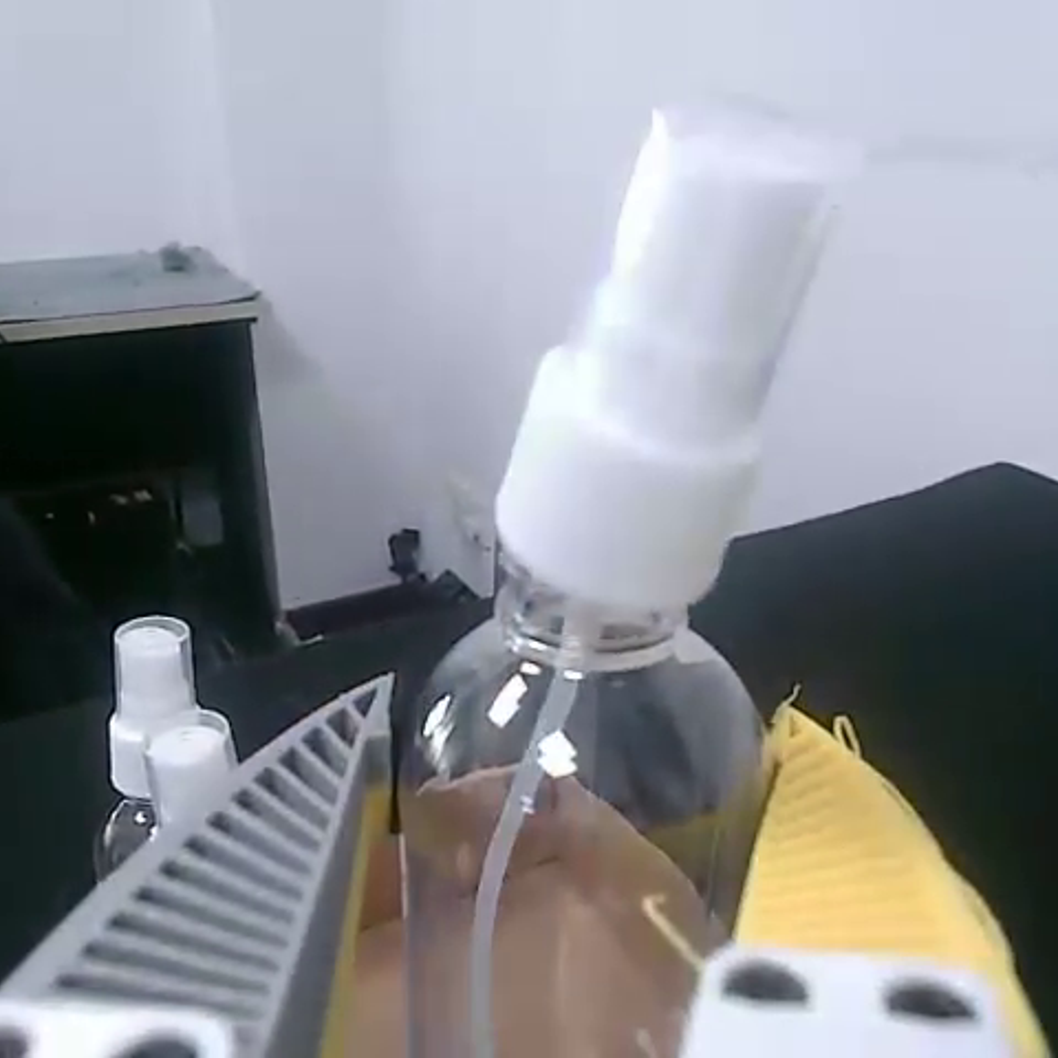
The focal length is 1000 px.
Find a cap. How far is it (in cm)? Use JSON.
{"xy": [153, 644], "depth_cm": 23.2}
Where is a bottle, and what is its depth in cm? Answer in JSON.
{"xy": [587, 772], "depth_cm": 10.4}
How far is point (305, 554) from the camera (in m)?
1.67
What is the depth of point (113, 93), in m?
1.53
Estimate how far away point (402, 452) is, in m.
1.66
